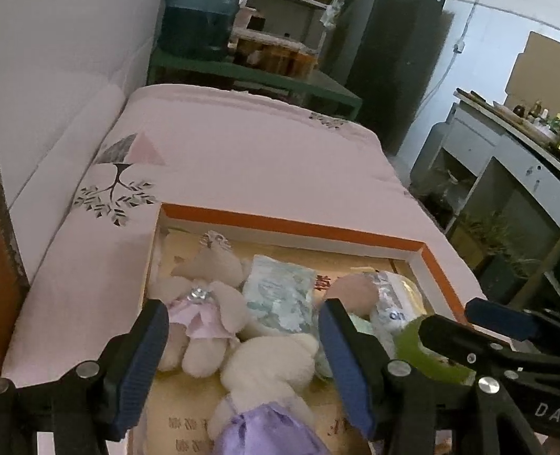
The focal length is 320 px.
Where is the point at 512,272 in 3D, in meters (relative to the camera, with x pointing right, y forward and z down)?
(0.978, 1.080, 0.189)

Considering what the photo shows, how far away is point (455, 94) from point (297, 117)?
1177 mm

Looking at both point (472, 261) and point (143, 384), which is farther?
point (472, 261)

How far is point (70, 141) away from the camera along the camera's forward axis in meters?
0.271

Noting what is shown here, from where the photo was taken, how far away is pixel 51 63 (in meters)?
0.178

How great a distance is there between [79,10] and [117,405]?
31.0cm

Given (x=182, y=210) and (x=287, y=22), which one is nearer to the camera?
(x=182, y=210)

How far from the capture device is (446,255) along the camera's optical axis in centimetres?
43.4

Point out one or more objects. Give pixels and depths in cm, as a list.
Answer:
- purple dress (265,412): 14.3 cm
- patterned tissue pack (278,291): 23.0 cm
- orange-rimmed box (292,226): 30.4 cm
- pink dress (197,317): 18.7 cm

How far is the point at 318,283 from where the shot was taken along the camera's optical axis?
293 mm

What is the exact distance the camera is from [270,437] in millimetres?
133

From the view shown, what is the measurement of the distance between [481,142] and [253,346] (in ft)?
4.953

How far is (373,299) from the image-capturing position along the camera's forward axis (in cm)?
25.3

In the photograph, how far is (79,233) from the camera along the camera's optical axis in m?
0.246

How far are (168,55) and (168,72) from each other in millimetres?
71

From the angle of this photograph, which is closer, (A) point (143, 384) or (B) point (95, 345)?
(A) point (143, 384)

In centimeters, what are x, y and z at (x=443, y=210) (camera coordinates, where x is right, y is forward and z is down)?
(87.9, 156.6, -8.8)

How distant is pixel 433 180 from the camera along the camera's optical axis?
5.270 feet
